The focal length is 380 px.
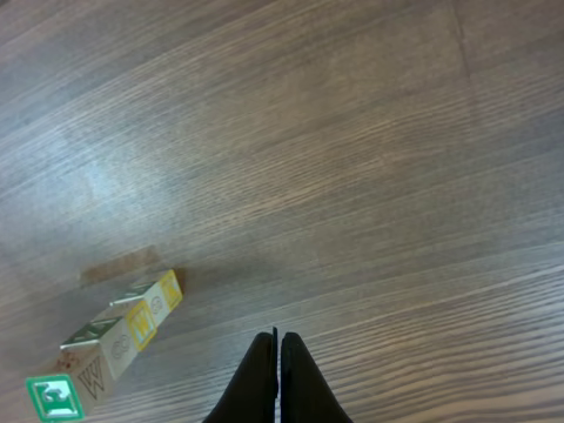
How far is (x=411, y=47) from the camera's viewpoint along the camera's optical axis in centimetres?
28.3

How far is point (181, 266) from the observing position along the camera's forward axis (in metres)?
0.348

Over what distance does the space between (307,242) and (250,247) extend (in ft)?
0.163

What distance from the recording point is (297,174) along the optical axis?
31.5cm

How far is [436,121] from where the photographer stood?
292mm

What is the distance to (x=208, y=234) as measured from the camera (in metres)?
0.337

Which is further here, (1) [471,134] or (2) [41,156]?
(2) [41,156]

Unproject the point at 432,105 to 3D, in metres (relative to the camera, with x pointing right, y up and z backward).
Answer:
(0.115, 0.081, -0.290)

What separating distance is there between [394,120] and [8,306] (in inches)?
16.24

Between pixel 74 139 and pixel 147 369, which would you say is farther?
pixel 147 369

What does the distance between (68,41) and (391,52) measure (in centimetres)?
26.5

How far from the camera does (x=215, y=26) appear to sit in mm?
298

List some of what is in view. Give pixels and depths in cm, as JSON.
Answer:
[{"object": "tower", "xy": [123, 329], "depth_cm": 25.8}]

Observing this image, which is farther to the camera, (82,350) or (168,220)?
(168,220)

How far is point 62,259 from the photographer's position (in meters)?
0.363

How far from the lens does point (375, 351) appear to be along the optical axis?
1.124 feet

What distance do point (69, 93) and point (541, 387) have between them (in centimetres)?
48.2

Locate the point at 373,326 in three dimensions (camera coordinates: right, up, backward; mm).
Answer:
(80, -101, -337)
